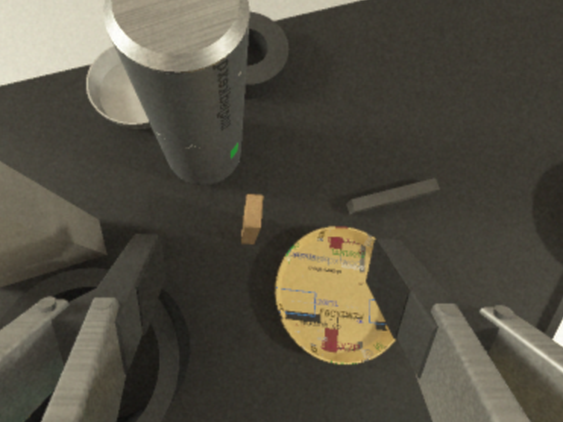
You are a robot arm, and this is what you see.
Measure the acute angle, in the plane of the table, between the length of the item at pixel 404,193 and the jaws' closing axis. About 16°.
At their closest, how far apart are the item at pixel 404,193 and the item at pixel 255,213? About 6.6 centimeters.
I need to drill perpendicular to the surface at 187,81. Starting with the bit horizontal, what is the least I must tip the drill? About 0°.
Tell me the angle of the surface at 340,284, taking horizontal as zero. About 0°.
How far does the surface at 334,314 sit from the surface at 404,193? About 9.6 centimeters.
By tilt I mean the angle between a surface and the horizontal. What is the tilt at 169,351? About 1°.
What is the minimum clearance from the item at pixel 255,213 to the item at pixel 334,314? About 2.1 centimeters.
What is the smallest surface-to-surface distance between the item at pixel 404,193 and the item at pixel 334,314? About 1.3 centimeters.
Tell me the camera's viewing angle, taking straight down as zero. About 16°.
